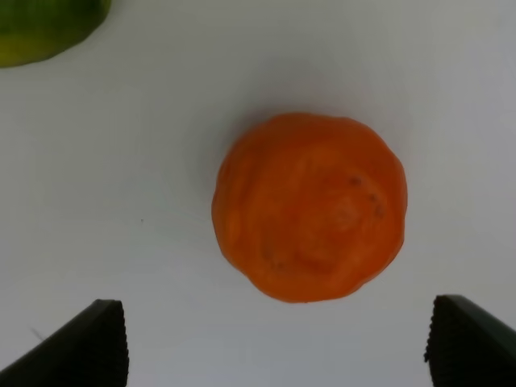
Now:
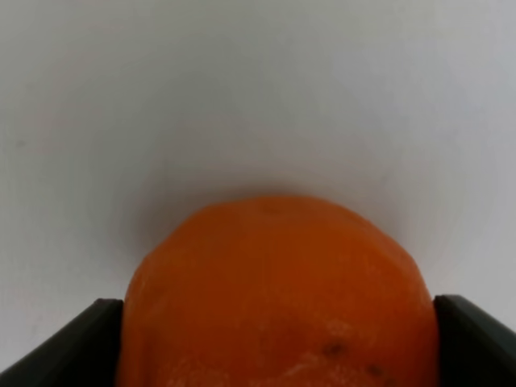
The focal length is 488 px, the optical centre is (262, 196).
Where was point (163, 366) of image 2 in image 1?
[261, 171]
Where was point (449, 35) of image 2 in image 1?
[441, 51]
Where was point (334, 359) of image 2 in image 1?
[352, 187]
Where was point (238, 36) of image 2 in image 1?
[326, 19]
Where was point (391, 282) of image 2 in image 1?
[387, 162]
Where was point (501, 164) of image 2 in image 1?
[455, 136]
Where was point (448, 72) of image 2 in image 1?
[436, 73]
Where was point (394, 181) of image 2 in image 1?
[391, 132]
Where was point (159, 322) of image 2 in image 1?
[261, 151]
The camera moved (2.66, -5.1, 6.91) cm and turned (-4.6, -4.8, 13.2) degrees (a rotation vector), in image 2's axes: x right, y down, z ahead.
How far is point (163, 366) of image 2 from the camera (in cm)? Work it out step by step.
In image 1: (261, 171)
Lens distortion: small
Without the rotation = (261, 171) rotated by (4.6, 4.8, -13.2) degrees = (291, 128)
Parallax in y = 128 - 366 = -238 px
Pixels from centre = 128 - 196 = -68 px
Depth = (focal length * move down - pixels from centre * move ahead) / parallax = (488 * (-5.1) - (-68) * 6.91) / (-238) = (-2488.8 - (-469.88)) / (-238) = -2018.92 / (-238) = 8.5 cm
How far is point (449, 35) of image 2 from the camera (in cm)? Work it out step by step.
In image 1: (441, 51)
Lens distortion: small
Without the rotation = (441, 51) rotated by (4.6, 4.8, -13.2) degrees = (450, -43)
Parallax in y = -43 - 35 = -78 px
Pixels from centre = -43 - 196 = -239 px
Depth = (focal length * move down - pixels from centre * move ahead) / parallax = (488 * (-5.1) - (-239) * 6.91) / (-78) = (-2488.8 - (-1651.49)) / (-78) = -837.31 / (-78) = 10.7 cm
